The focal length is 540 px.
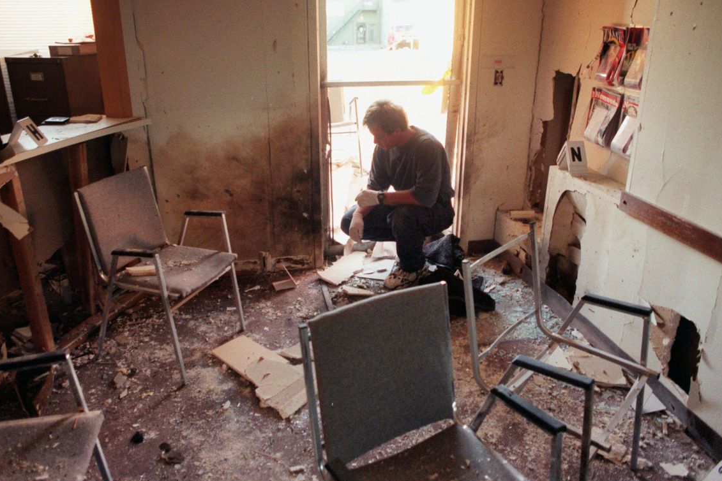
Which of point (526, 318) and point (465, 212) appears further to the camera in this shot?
point (465, 212)

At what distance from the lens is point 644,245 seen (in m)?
2.40

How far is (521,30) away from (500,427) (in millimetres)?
2560

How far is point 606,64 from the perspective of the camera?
2972 millimetres

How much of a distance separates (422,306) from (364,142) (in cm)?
515

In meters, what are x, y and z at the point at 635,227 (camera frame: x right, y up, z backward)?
(1.25, 0.06, -2.47)

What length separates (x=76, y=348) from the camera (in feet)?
9.46

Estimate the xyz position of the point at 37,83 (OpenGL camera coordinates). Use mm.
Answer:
(-2030, 983, -3392)

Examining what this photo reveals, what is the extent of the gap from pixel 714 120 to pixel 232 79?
2547 mm

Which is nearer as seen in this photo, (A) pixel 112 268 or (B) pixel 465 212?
(A) pixel 112 268

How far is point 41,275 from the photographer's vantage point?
342 centimetres

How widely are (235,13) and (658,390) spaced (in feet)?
9.84

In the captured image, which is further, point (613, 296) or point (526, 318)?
point (613, 296)

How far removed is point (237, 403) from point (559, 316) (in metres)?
1.91

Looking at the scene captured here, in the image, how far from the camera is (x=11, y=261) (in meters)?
2.99

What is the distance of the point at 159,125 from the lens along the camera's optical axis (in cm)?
337

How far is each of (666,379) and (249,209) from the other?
2569 millimetres

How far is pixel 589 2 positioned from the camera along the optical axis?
10.3 feet

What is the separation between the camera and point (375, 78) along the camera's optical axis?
3595 mm

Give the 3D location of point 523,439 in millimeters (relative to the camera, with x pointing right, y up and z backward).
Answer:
(663, -815, -2234)

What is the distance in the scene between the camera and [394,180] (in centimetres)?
352

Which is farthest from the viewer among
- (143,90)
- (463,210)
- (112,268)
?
(463,210)

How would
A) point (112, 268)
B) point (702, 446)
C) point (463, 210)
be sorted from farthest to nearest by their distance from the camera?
point (463, 210), point (112, 268), point (702, 446)
